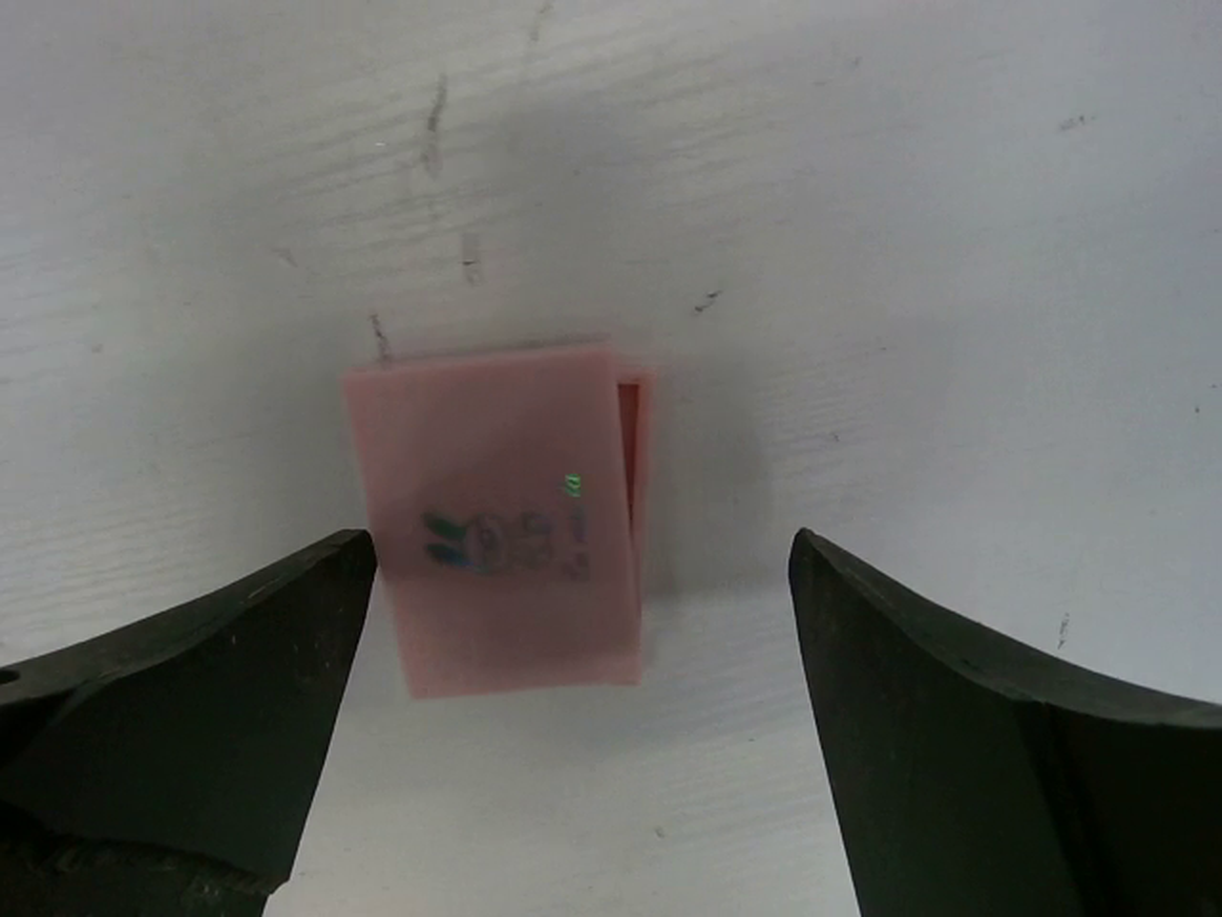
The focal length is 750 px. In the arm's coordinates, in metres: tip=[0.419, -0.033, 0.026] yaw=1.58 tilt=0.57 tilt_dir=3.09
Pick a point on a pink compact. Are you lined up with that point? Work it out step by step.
Pink compact: at (503, 459)
Where the gripper would land: (580, 548)
Offset right in the picture ≈ -0.015 m
Offset up in the picture ≈ 0.019 m
Picture right, in the arm's axes = (cos(yaw), sin(yaw)) = (cos(1.58), sin(1.58)) = (-0.009, 1.000)
Picture up, in the arm's axes = (-sin(yaw), cos(yaw)) = (-1.000, -0.009)
Move = offset right × picture right + offset up × picture up = -0.015 × (-0.009, 1.000) + 0.019 × (-1.000, -0.009) = (-0.019, -0.015) m
New position = tip + move = (0.419, -0.033) + (-0.019, -0.015) = (0.400, -0.048) m
Distance to move = √((-0.019)² + (-0.015)²) = 0.024 m
Lined up (within 0.02 m)? 0.024 ≥ 0.02, so no
